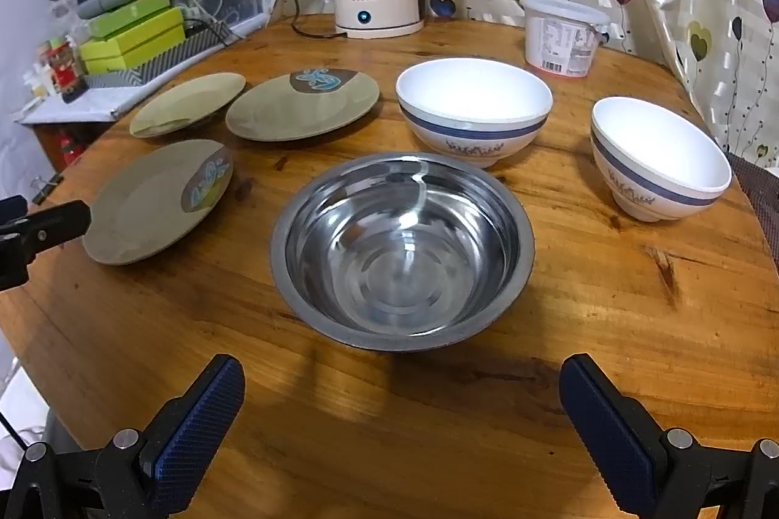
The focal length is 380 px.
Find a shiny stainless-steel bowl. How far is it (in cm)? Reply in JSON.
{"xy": [398, 250], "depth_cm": 22.0}
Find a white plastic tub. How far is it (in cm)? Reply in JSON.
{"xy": [561, 29], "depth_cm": 35.5}
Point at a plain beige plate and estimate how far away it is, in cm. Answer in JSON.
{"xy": [162, 193], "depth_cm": 27.4}
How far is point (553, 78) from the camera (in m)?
0.40
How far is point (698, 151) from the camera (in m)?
0.21
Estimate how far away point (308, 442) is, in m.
0.15
